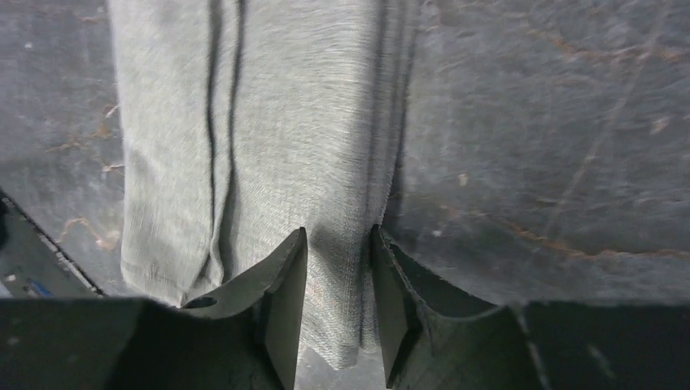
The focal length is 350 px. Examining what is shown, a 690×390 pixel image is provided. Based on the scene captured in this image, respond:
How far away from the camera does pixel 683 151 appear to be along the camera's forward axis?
3.95 inches

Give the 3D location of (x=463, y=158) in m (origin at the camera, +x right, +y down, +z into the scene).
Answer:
(0.044, -0.014, 0.130)

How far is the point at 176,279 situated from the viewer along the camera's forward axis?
212 millimetres

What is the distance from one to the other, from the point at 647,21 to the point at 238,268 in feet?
0.643

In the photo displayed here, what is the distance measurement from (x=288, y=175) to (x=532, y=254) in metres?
0.105

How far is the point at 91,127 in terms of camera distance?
249mm

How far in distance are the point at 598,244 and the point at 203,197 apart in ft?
0.586

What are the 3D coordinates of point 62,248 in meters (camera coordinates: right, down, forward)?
(-0.250, 0.046, 0.310)

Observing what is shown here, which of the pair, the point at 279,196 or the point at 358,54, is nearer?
the point at 358,54

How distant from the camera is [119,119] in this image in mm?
231

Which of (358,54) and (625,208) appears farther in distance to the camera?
(358,54)

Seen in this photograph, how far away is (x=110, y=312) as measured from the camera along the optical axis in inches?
1.32

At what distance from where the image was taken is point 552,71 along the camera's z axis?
11.2cm

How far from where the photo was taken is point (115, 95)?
22.8 centimetres

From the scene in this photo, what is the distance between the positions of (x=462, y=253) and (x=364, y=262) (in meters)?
0.041

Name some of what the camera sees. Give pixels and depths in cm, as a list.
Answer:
- napkin (286, 122): 15.9 cm

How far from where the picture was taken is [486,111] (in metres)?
0.123

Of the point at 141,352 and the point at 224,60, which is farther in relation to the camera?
the point at 224,60
